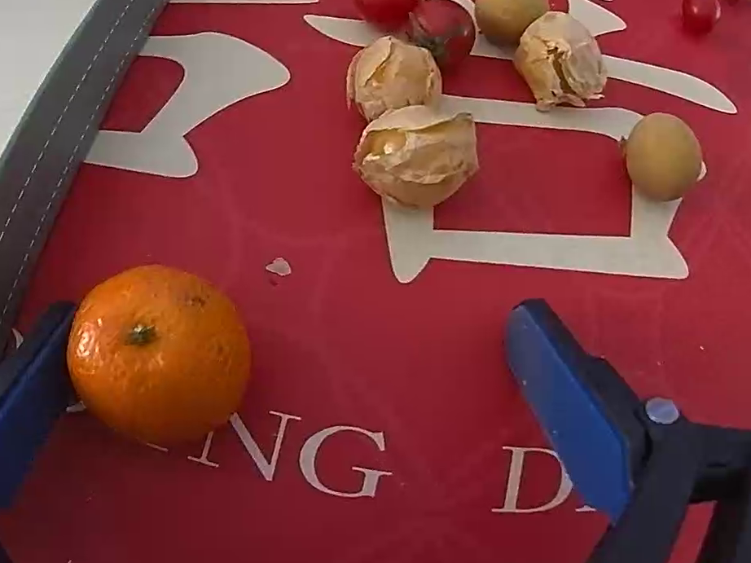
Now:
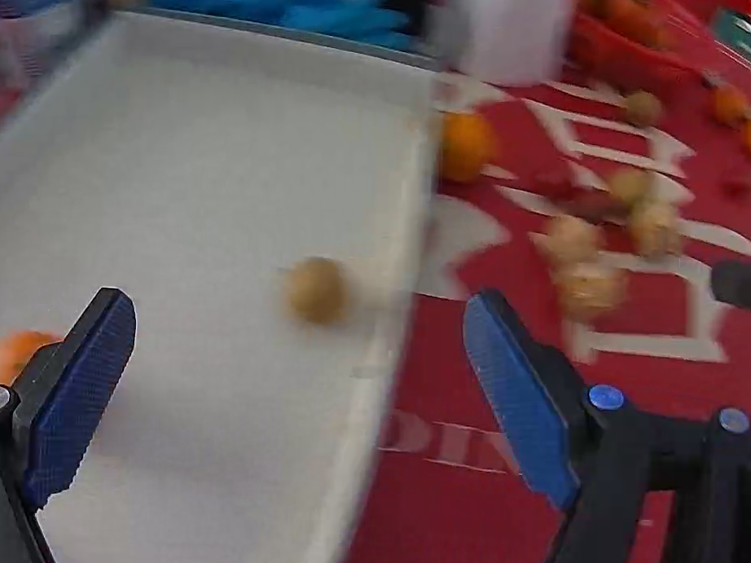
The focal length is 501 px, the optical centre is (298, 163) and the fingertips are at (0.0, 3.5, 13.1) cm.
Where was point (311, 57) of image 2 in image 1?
out of view
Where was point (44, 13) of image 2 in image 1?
out of view
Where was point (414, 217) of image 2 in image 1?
[80, 56]
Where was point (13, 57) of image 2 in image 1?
out of view
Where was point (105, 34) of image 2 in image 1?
out of view
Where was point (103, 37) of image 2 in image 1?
out of view
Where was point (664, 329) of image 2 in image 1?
[577, 226]
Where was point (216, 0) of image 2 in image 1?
out of view
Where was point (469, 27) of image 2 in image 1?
out of view
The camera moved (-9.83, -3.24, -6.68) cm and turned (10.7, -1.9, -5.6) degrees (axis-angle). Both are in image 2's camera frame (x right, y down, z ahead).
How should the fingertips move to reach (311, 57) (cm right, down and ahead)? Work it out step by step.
Match in image 1: out of view, so can't triangulate
Depth by eye ≈ 28.8 cm
Right of the camera = (x − centre x) × depth ÷ focal length = (311 − 298) × 28.8 ÷ 501 = 0.7 cm
Down from the camera = (y − centre y) × depth ÷ focal length = (57 − 163) × 28.8 ÷ 501 = -6.1 cm
Offset = (right, down, depth) − fingertips = (0.7, -6.1, 28.8) − (0.0, 3.5, 13.1) = (0.7, -9.6, 15.7) cm
Would the fingertips close on that exact spot? no
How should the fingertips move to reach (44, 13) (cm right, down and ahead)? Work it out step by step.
Match in image 1: out of view, so can't triangulate
Depth by eye ≈ 25.4 cm
Right of the camera ≈ -14.7 cm
Down from the camera ≈ -8.7 cm
Offset = (right, down, depth) − fingertips = (-14.7, -8.7, 25.4) − (0.0, 3.5, 13.1) = (-14.7, -12.2, 12.3) cm
Would the fingertips close on that exact spot? no
